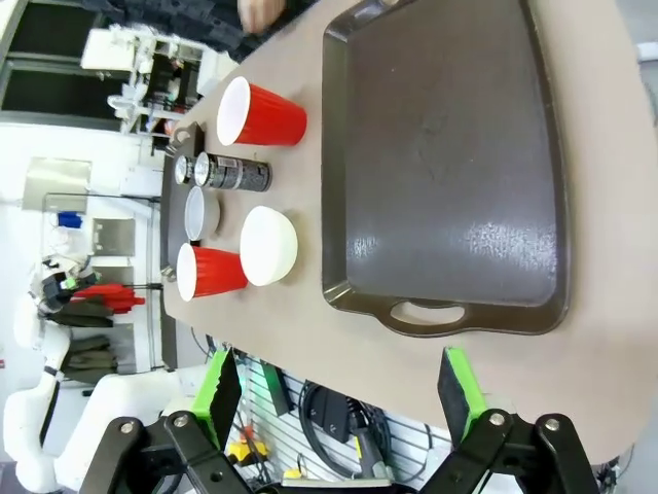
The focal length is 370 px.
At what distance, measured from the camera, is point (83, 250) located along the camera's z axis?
346.5 centimetres

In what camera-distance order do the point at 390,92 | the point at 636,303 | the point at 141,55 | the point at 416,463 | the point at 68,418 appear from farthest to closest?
the point at 68,418, the point at 141,55, the point at 416,463, the point at 390,92, the point at 636,303

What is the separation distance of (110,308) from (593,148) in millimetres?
4491

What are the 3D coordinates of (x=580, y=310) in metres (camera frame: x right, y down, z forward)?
(0.195, 0.044, 0.249)

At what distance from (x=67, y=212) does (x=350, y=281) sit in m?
4.12

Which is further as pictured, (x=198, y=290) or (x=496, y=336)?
(x=198, y=290)

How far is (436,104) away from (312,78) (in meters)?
0.24

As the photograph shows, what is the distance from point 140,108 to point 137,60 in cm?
39.2

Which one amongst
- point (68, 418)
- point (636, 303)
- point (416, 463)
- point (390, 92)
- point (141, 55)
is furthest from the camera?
point (68, 418)

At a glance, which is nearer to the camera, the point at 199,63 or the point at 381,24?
the point at 381,24

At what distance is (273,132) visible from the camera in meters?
0.49

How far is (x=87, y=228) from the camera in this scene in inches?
136.69

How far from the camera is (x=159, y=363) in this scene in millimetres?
4135

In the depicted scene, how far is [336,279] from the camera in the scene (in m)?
0.45

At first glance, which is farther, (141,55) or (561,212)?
(141,55)

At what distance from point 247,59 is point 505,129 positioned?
59.7cm

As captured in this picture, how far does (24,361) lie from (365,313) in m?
4.38

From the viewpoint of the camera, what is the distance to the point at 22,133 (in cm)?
292.1

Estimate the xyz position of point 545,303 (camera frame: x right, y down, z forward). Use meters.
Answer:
(0.172, 0.039, 0.270)

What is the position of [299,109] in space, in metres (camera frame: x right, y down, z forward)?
(-0.051, -0.213, 0.520)

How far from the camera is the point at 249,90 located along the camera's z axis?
0.45m

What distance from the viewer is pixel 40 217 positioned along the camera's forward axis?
311.6cm

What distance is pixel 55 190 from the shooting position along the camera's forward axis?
3191 mm
